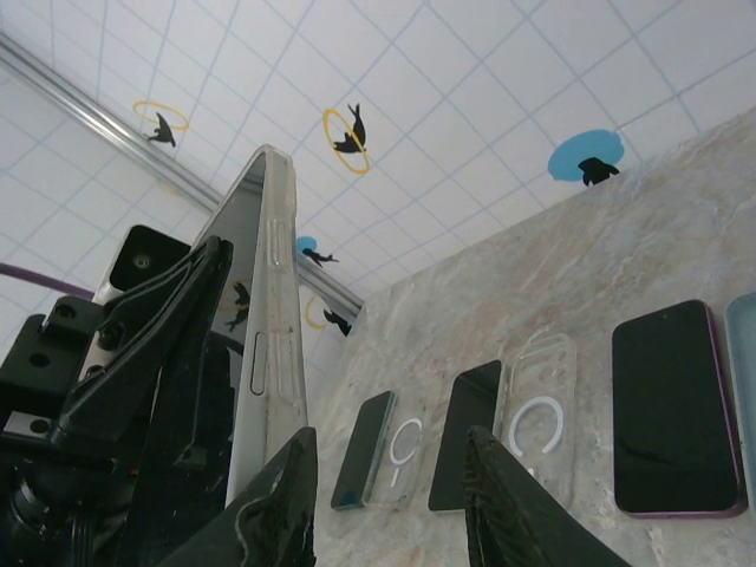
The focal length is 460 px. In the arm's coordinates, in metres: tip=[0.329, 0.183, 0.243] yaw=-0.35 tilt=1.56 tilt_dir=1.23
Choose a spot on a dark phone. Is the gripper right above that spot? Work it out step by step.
Dark phone: pixel (676, 436)
Going straight down, the gripper lands: below the picture
Gap right in the picture ~ 0.011 m
Gap up in the picture ~ 0.140 m
Picture right, in the arm's axes = (cos(yaw), sin(yaw)) = (cos(-0.35), sin(-0.35)) = (0.939, -0.343)
Picture up, in the arm's axes = (-sin(yaw), cos(yaw)) = (0.343, 0.939)
Move = gap right * picture right + gap up * picture up = 0.011 * (0.939, -0.343) + 0.140 * (0.343, 0.939) = (0.058, 0.128) m
Target = tip + move = (0.329, 0.183) + (0.058, 0.128) = (0.387, 0.311) m
Length of the move = sqrt(0.058**2 + 0.128**2) = 0.141 m
Lined up (within 0.02 m)? 0.141 >= 0.02, so no
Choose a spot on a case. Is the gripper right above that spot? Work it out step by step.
Case: pixel (536, 422)
Going straight down, the gripper lands: below the picture
Gap right in the picture ~ -0.075 m
Gap up in the picture ~ 0.222 m
Picture right, in the arm's axes = (cos(yaw), sin(yaw)) = (cos(-0.35), sin(-0.35)) = (0.939, -0.343)
Picture up, in the arm's axes = (-sin(yaw), cos(yaw)) = (0.343, 0.939)
Move = gap right * picture right + gap up * picture up = -0.075 * (0.939, -0.343) + 0.222 * (0.343, 0.939) = (0.006, 0.234) m
Target = tip + move = (0.329, 0.183) + (0.006, 0.234) = (0.335, 0.417) m
Length of the move = sqrt(0.006**2 + 0.234**2) = 0.234 m
Lined up (within 0.02 m)? 0.234 >= 0.02, so no
